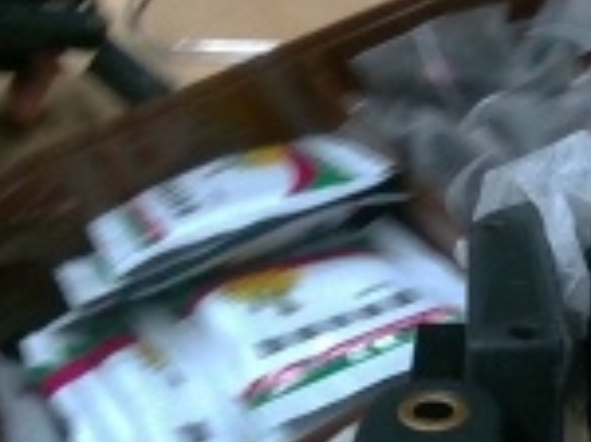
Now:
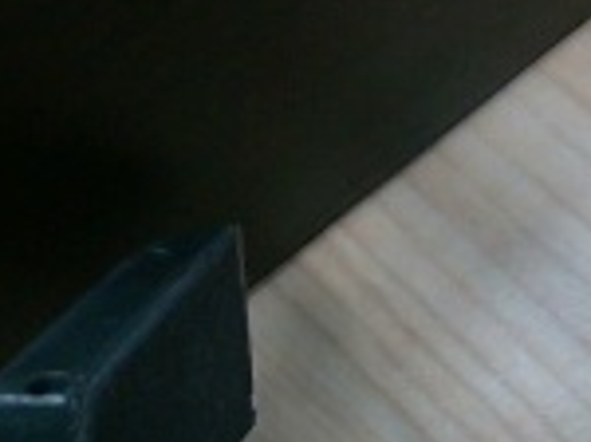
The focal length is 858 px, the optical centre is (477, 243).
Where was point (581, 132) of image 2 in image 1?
out of view
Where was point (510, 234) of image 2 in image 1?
out of view
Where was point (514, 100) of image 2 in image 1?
out of view
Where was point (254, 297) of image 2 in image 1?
out of view
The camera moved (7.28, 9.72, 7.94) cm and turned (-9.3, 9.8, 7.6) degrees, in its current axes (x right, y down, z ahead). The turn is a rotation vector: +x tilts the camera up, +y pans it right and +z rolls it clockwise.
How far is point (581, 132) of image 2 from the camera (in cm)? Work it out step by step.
Same point in image 1: out of view, so can't triangulate
Depth by eye ≈ 13.3 cm
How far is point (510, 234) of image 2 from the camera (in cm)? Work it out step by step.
Same point in image 1: out of view, so can't triangulate
Depth by eye ≈ 12.4 cm
